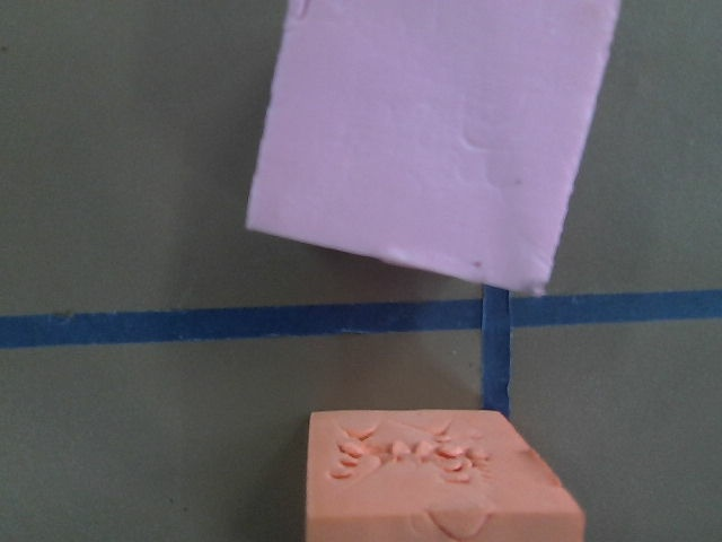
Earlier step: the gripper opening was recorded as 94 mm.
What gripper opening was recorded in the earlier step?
The recorded gripper opening was 94 mm.
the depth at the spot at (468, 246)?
10.4 centimeters
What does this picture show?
It shows a light purple foam-like block and an orange block with dents in its top, above a grey surface marked with blue tape.
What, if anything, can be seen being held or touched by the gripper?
No gripper fingers are visible, so it can't be seen holding or touching anything.
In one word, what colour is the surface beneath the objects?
Grey
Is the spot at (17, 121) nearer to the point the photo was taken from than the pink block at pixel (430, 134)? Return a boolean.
false
